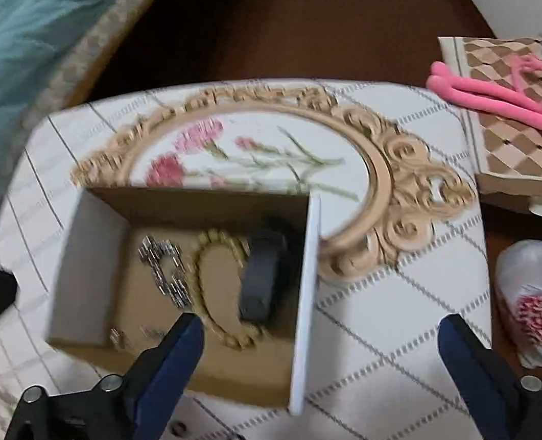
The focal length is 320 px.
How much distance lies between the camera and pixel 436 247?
0.217m

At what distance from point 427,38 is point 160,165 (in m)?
1.125

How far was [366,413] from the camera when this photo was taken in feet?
0.596

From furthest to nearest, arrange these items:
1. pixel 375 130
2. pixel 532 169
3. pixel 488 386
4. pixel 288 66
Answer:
pixel 288 66 > pixel 532 169 > pixel 375 130 > pixel 488 386

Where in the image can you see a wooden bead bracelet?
[220,287]

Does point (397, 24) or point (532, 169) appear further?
point (397, 24)

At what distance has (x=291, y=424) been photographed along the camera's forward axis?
0.187 m

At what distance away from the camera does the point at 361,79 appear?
874mm

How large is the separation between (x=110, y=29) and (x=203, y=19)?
77.6cm

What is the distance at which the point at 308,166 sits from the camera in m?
0.261

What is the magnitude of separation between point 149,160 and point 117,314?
0.148m

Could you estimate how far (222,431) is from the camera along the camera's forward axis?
7.56 inches

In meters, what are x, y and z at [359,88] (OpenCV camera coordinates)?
(0.085, -0.133, 0.287)

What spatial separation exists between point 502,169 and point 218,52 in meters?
0.979

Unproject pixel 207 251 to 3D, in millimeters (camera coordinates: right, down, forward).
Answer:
(-50, 24, 244)

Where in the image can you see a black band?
[261,277]

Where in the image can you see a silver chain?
[164,267]

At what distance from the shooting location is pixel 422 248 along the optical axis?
21.9 centimetres

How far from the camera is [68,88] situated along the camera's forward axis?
447 mm

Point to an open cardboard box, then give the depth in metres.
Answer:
[302,292], 0.152 metres

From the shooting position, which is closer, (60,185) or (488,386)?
(488,386)
